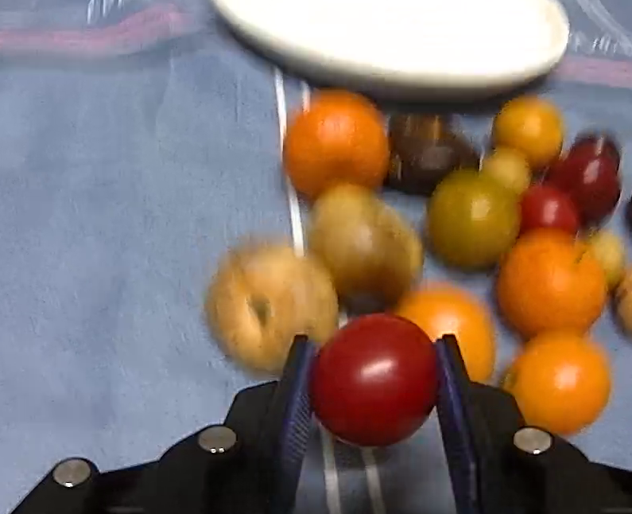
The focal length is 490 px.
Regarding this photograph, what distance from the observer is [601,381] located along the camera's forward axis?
13.8 centimetres

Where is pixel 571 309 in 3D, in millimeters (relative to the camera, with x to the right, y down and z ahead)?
(91, 20, 157)

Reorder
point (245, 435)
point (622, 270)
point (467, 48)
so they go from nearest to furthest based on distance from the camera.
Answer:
point (245, 435), point (622, 270), point (467, 48)

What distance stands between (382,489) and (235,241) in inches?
4.33

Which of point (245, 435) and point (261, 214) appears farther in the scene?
point (261, 214)

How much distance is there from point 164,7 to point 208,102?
0.092 meters

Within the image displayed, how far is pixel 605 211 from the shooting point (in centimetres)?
20.1

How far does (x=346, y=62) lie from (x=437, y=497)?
19.4 cm

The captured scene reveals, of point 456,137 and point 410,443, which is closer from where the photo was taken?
point 410,443

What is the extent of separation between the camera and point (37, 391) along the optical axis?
151 millimetres

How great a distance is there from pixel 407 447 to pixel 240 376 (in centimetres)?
6.1

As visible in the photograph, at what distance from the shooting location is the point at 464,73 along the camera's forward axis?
0.226 meters

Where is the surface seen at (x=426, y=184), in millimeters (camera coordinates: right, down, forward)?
(49, -32, 211)

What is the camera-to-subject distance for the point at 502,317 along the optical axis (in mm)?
184

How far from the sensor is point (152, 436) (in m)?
0.147

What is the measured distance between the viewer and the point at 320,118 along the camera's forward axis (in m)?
0.188

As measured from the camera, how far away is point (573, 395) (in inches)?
5.37

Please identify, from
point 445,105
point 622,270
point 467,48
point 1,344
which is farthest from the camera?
point 467,48

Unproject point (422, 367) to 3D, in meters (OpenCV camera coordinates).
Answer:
(0.023, 0.025, 0.106)

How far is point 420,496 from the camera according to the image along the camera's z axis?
0.462 ft

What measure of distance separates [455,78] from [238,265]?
0.495 ft

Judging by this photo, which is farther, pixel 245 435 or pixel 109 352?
pixel 109 352

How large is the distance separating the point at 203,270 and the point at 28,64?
7.81 inches
